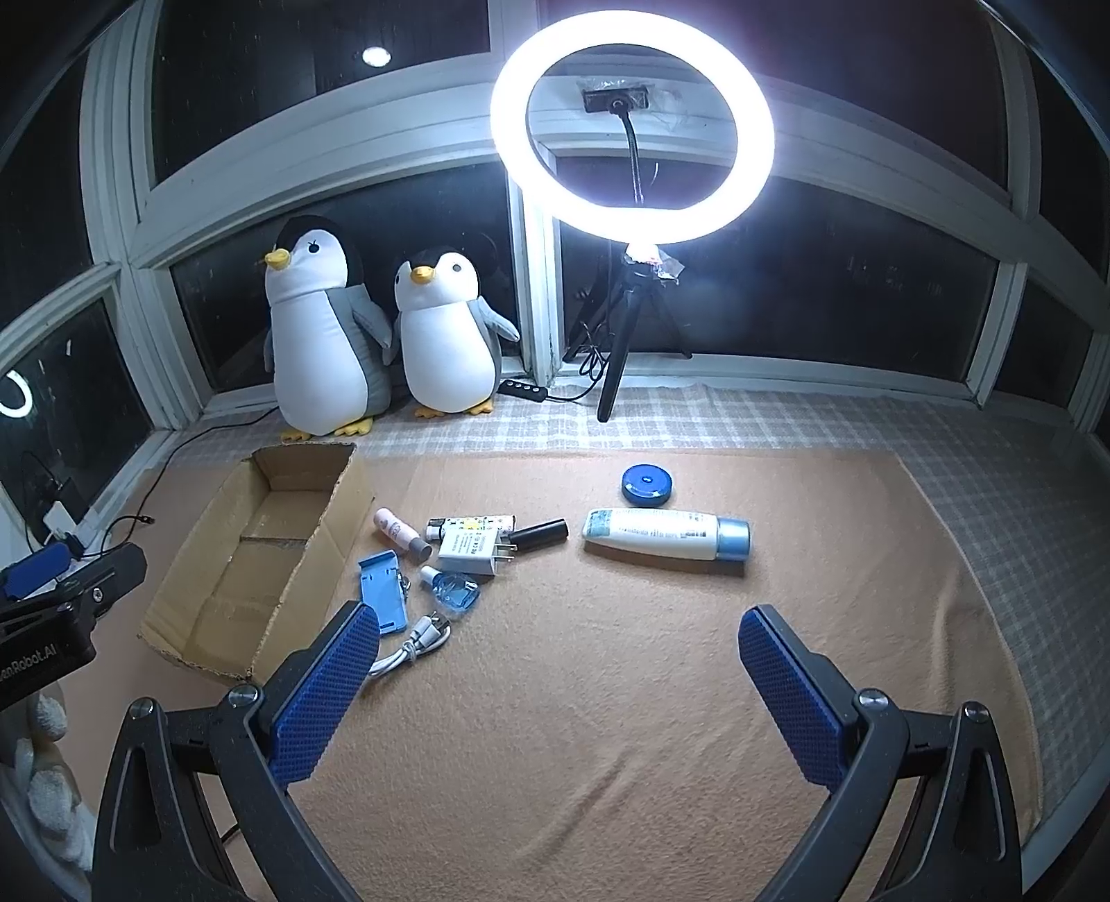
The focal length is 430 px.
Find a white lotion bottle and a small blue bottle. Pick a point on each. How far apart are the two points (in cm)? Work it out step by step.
White lotion bottle: pixel (649, 531), depth ≈ 34.8 cm
Small blue bottle: pixel (452, 590), depth ≈ 32.9 cm
Offset in the image plane ≈ 16.7 cm
Depth offset = 34.8 − 32.9 = 1.9 cm
Straight-line distance = √(offset in the image plane² + depth offset²) = √(16.7² + 1.9²) = 16.8 cm
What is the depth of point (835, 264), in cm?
48.3
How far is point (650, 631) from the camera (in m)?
0.30
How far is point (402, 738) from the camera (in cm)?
24.4
